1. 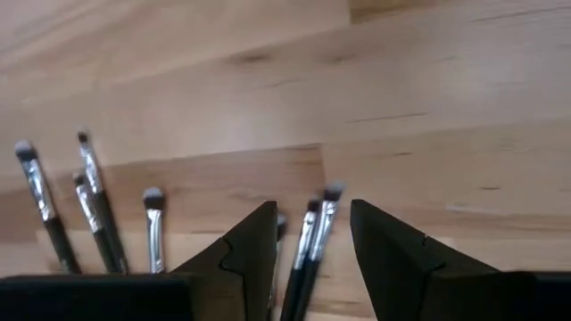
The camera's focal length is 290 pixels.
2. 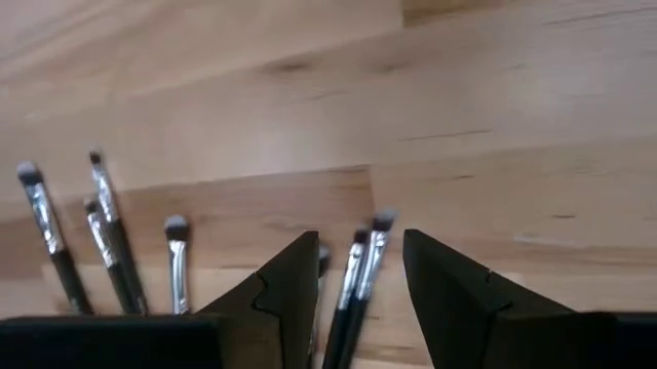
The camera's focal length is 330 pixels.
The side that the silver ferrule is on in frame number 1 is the left.
